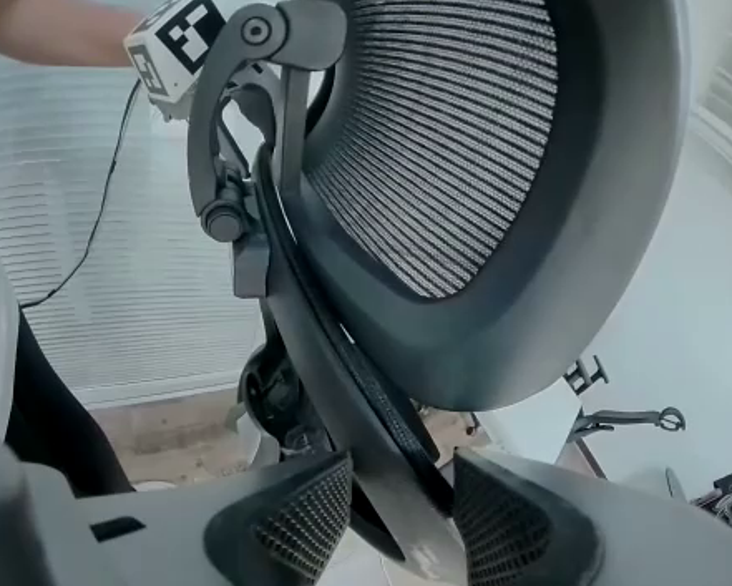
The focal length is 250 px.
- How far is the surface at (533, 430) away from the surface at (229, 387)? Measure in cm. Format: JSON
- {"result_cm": 118.6}
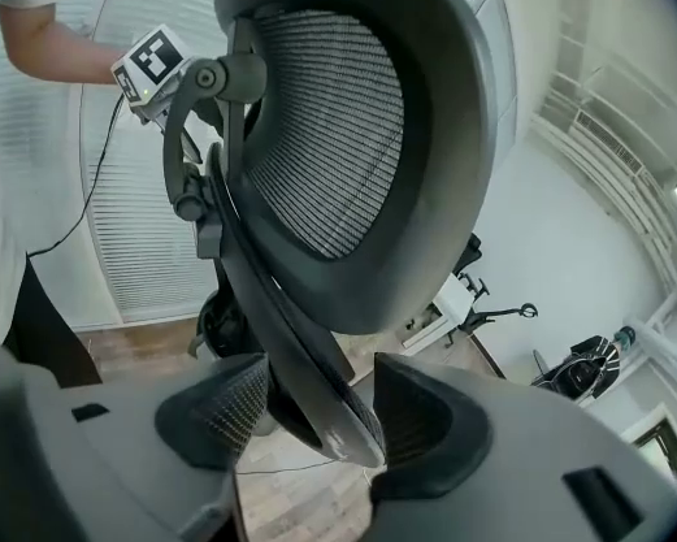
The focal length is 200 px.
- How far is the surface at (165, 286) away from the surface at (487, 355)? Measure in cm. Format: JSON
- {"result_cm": 377.7}
